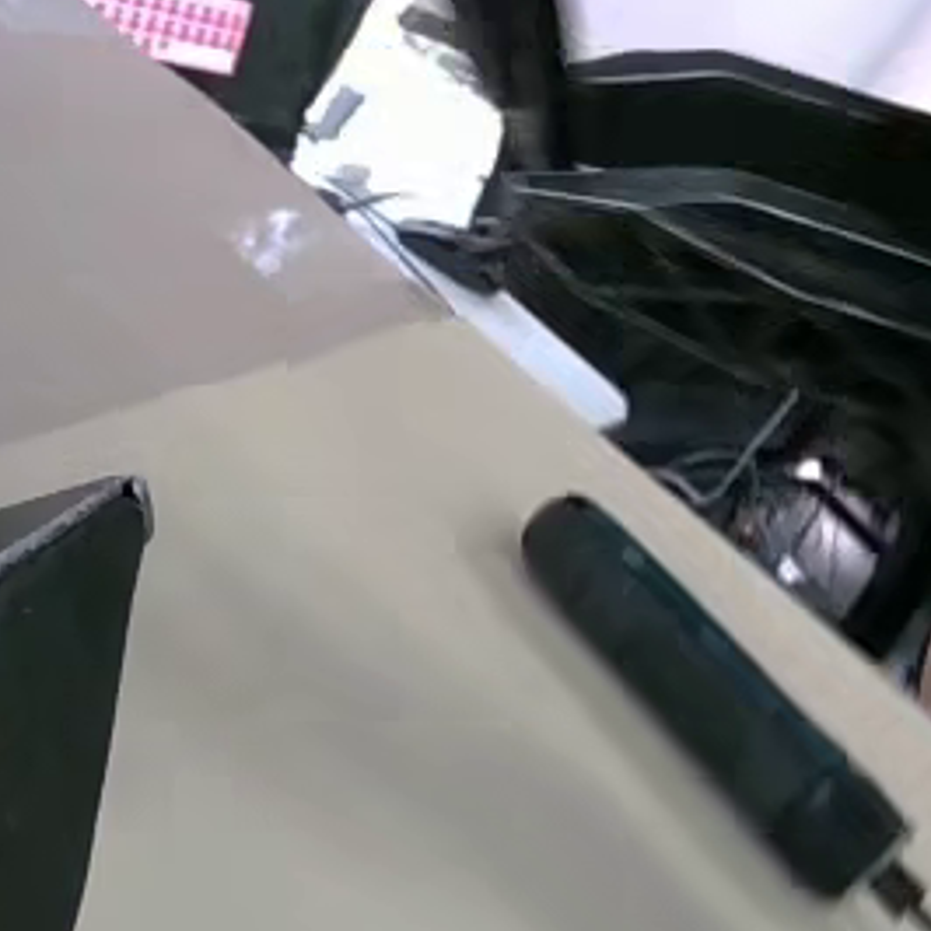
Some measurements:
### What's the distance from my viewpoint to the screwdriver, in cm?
45 centimeters

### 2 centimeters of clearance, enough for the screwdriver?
nope

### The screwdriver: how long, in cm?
16 centimeters

